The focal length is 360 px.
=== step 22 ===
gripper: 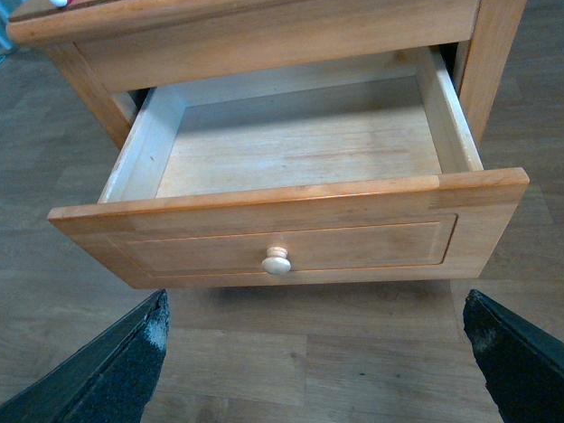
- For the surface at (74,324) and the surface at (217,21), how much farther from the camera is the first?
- Subtracting the depth of the surface at (217,21) from that of the surface at (74,324) gives 39.3 centimeters.
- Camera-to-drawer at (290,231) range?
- Seen from the camera, the drawer at (290,231) lies at a depth of 28.6 centimeters.
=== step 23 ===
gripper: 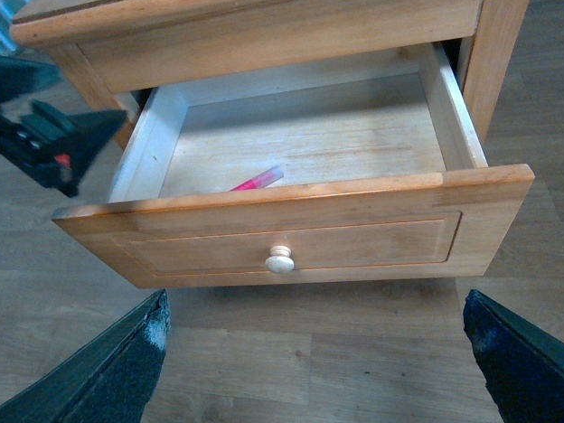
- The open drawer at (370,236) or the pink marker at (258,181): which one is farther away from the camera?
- When the open drawer at (370,236) and the pink marker at (258,181) are compared by camera distance, the farther is the pink marker.
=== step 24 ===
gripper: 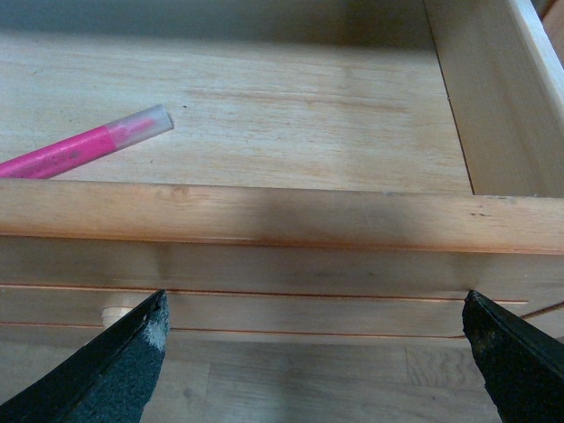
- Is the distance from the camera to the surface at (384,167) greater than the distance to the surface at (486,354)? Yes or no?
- Yes
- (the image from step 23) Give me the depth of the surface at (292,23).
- Seen from the camera, the surface at (292,23) lies at a depth of 32.2 centimeters.
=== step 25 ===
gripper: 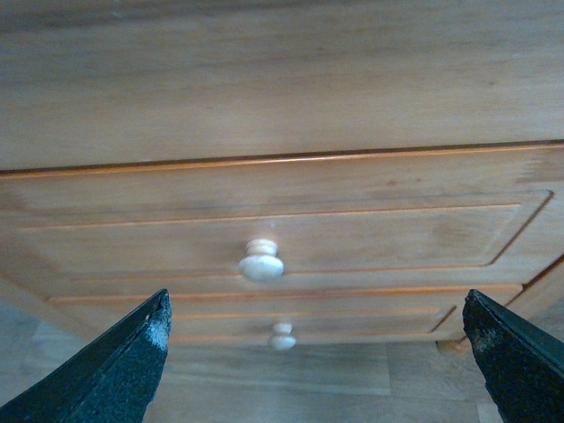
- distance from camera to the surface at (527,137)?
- The camera is separated from the surface at (527,137) by 13.2 centimeters.
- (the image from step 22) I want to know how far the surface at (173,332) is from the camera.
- The surface at (173,332) appears at a camera distance of 65.4 centimeters.
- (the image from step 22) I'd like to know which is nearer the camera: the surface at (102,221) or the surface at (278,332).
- Depth-wise, of the surface at (102,221) and the surface at (278,332), the nearer is the surface at (102,221).
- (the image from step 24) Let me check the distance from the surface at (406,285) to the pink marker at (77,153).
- Between the surface at (406,285) and the pink marker at (77,153), the distance is 19.1 centimeters.
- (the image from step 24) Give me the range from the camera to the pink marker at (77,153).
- The range from the camera to the pink marker at (77,153) is 20.3 centimeters.
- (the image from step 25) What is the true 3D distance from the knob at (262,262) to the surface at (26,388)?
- The distance of the knob at (262,262) from the surface at (26,388) is about 51.3 centimeters.
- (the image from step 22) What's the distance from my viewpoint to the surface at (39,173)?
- Looking through the camera, the surface at (39,173) is about 104.1 centimeters away.
